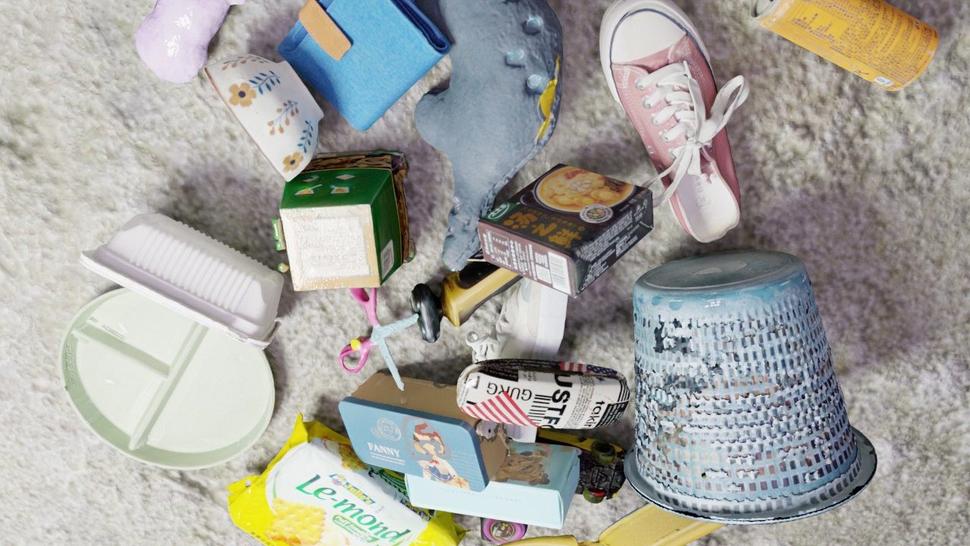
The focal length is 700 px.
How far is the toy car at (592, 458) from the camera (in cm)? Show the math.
Endpoints: (535, 440), (624, 458)
Physical size ≈ 10.2 cm
Size in pixels = √((624 − 535)² + (458 − 440)²) = 91 px
Depth = focal length × physical size ÷ size in pixels = 700 × 10.2 ÷ 91 = 78.5 cm
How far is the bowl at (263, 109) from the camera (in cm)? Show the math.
Endpoints: (224, 57), (307, 165)
Physical size ≈ 11.7 cm
Size in pixels = √((307 − 224)² + (165 − 57)²) = 136 px
Depth = focal length × physical size ÷ size in pixels = 700 × 11.7 ÷ 136 = 60.2 cm
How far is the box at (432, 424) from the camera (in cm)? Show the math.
Endpoints: (338, 406), (505, 448)
Physical size ≈ 17.7 cm
Size in pixels = √((505 − 338)² + (448 − 406)²) = 172 px
Depth = focal length × physical size ÷ size in pixels = 700 × 17.7 ÷ 172 = 72.0 cm
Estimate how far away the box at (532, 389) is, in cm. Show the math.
Endpoints: (457, 388), (629, 399)
Physical size ≈ 15.9 cm
Size in pixels = √((629 − 457)² + (399 − 388)²) = 172 px
Depth = focal length × physical size ÷ size in pixels = 700 × 15.9 ÷ 172 = 64.7 cm
